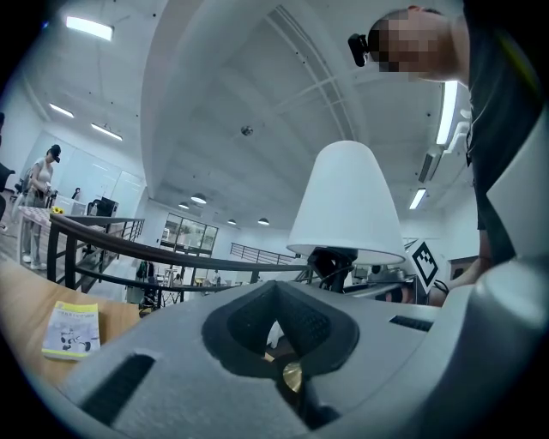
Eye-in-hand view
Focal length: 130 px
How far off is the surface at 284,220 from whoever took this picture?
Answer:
around 6.40 m
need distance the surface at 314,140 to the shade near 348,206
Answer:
around 3.20 m
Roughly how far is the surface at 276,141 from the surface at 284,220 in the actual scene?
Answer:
around 4.05 m
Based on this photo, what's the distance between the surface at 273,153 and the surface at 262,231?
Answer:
around 4.37 m
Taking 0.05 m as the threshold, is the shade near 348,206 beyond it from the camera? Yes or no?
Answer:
yes
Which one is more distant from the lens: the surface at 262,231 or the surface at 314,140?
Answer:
the surface at 262,231
